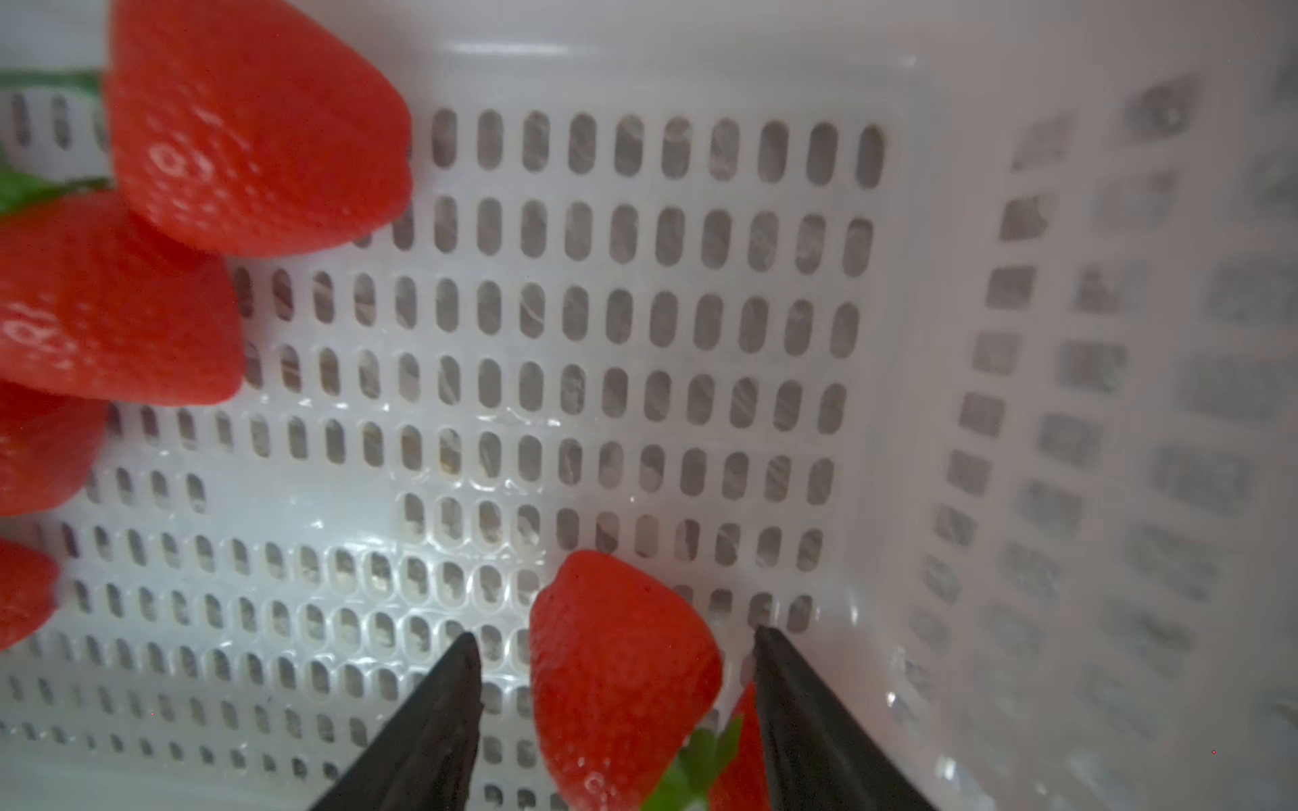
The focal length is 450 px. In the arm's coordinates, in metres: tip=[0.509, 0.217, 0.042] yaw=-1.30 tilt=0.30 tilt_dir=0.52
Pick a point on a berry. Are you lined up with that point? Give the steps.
Berry: at (622, 672)
Going straight down, the gripper lands at: (626, 658)
Offset right in the picture: about 0.001 m
Offset up in the picture: about 0.012 m, ignoring height (the point only appears below the landing spot because of the viewpoint)
Picture right, in the arm's axes = (cos(yaw), sin(yaw)) = (cos(-1.30), sin(-1.30)) = (0.267, -0.964)
Picture up, in the arm's axes = (-sin(yaw), cos(yaw)) = (0.964, 0.267)
Move = offset right * picture right + offset up * picture up = 0.001 * (0.267, -0.964) + 0.012 * (0.964, 0.267) = (0.012, 0.002) m
New position = tip + move = (0.509, 0.217) + (0.012, 0.002) = (0.521, 0.219) m
Distance to move = sqrt(0.012^2 + 0.002^2) = 0.012 m
Lined up (within 0.02 m)? 0.012 < 0.02, so yes
